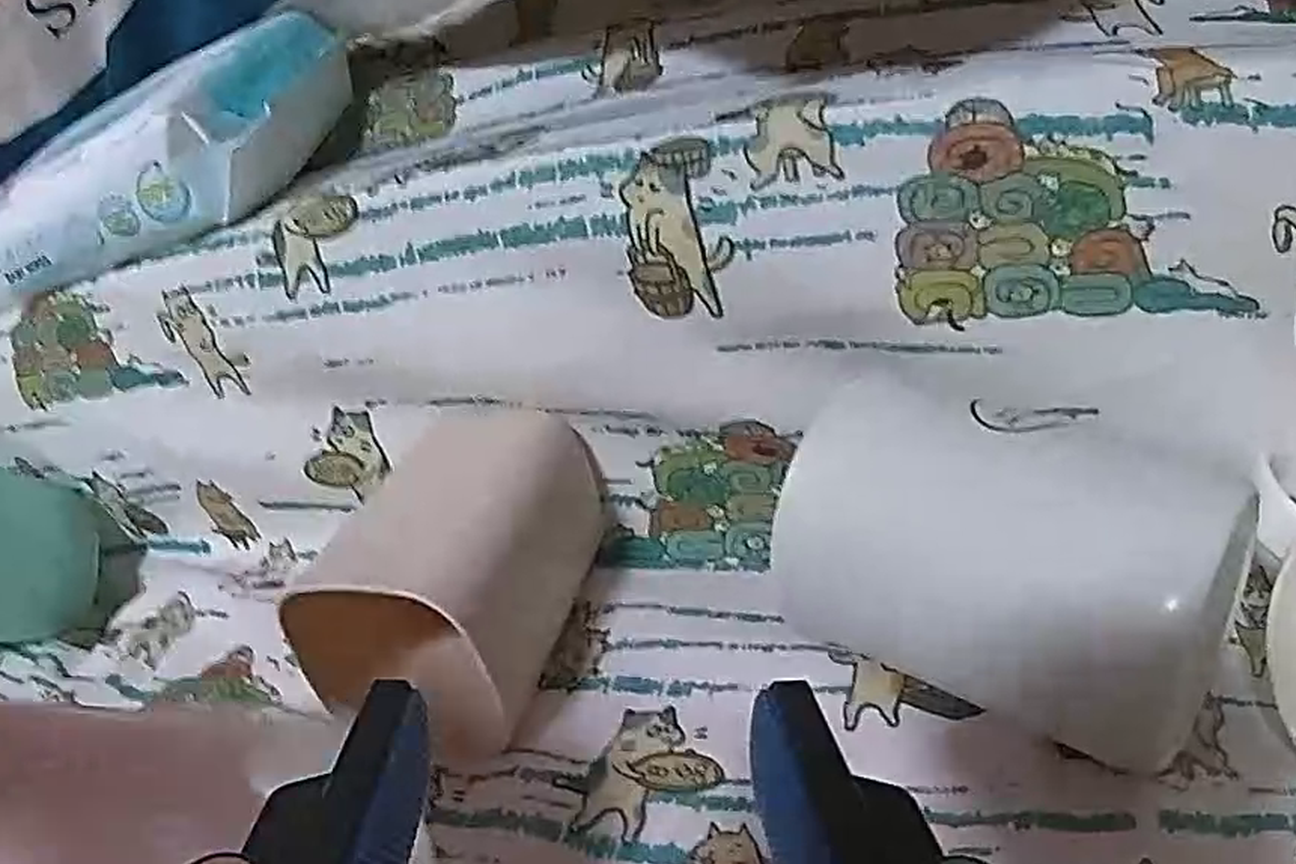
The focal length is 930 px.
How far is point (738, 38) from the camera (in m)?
0.319
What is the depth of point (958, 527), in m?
0.204
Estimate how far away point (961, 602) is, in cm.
20.3
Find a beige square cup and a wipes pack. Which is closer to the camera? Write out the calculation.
Beige square cup: pixel (449, 587), depth: about 24.8 cm
Wipes pack: pixel (206, 139), depth: about 30.7 cm
Depths: 24.8 < 30.7
Closer: beige square cup
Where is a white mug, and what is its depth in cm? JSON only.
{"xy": [1058, 574], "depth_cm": 18.5}
